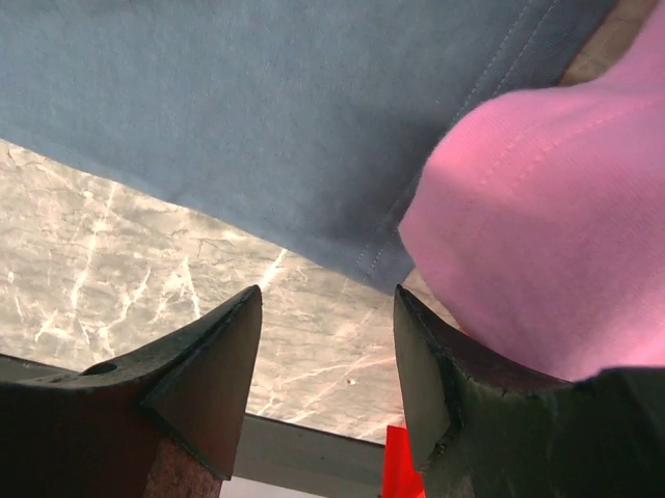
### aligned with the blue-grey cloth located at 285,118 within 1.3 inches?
No

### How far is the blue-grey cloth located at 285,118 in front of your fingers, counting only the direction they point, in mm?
47

